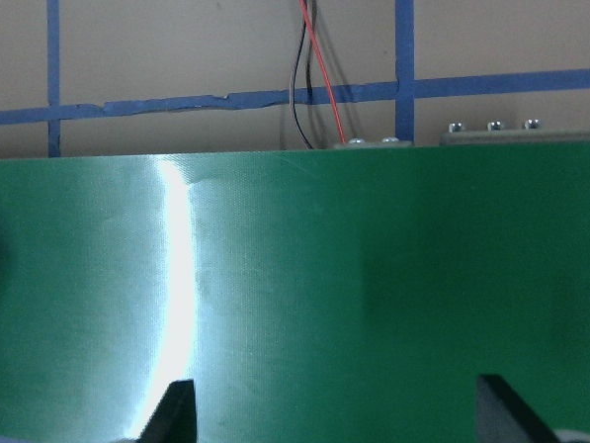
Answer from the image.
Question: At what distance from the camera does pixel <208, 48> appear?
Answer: Roughly 28.5 centimeters from the viewpoint.

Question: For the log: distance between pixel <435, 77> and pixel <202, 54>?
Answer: It's about 14.2 centimeters.

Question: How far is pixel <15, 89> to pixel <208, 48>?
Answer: The distance is about 15.2 centimeters.

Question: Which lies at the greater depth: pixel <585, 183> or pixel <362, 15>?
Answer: That's pixel <362, 15>.

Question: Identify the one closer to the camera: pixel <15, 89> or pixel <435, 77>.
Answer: Pixel <435, 77>.

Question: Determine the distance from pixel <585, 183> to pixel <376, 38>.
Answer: The distance is about 13.9 centimeters.

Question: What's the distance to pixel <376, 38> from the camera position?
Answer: Approximately 25.7 centimeters.

